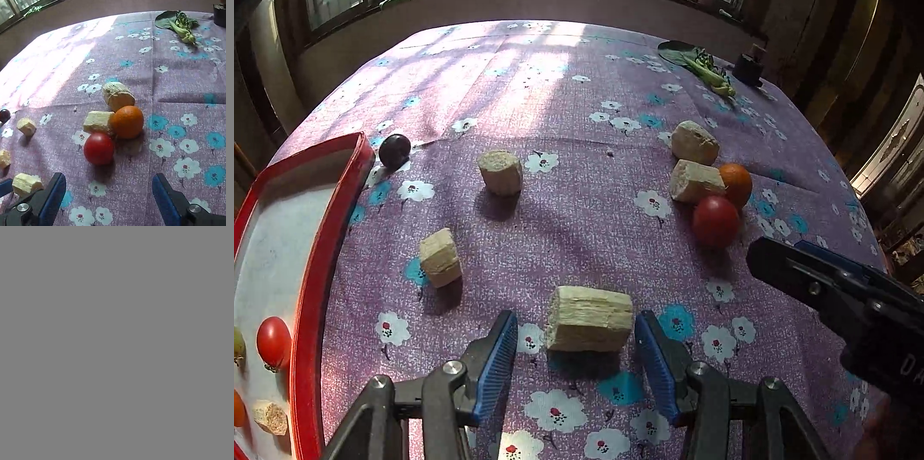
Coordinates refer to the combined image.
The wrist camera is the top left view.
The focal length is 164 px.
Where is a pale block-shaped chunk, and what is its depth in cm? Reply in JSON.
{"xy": [98, 122], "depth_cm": 17.6}
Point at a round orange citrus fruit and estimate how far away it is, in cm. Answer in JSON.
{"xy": [127, 122], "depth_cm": 16.6}
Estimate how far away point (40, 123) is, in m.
0.25
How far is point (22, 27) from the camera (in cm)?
115.2
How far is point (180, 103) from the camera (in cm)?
19.3
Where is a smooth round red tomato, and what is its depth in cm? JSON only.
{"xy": [99, 149], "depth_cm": 16.0}
